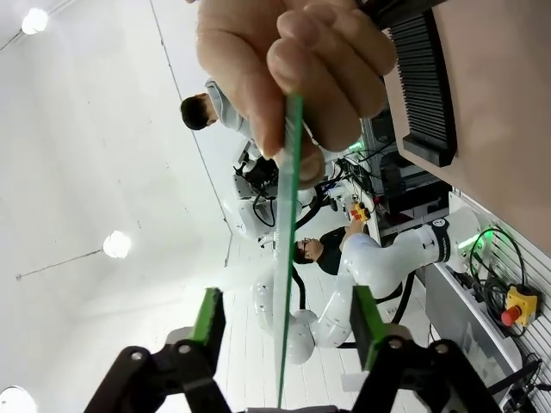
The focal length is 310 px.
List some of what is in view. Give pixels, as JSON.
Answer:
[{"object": "PCB", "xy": [288, 215]}]

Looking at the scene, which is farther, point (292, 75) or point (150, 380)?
point (292, 75)

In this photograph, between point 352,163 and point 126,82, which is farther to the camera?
point 126,82

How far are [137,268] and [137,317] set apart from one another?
57.88 inches

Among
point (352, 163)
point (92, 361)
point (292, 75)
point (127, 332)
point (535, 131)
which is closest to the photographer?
point (292, 75)

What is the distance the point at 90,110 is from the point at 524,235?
17.311 ft

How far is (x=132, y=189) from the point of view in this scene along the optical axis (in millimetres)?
4841

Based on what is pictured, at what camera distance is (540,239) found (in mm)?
355

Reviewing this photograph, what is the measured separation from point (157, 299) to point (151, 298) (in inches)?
5.75

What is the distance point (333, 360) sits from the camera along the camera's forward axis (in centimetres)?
264.6

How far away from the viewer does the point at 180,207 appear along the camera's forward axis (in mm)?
5148

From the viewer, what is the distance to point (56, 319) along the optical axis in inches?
151.33

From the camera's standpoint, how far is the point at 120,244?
134.39 inches

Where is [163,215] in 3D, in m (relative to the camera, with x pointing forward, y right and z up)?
(5.160, -1.970, -0.041)

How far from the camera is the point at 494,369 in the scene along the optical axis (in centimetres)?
66.5

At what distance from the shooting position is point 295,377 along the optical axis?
8.445 ft

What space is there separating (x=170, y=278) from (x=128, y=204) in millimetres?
1473

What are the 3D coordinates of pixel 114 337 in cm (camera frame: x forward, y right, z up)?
(373.0, -229.5, -176.2)
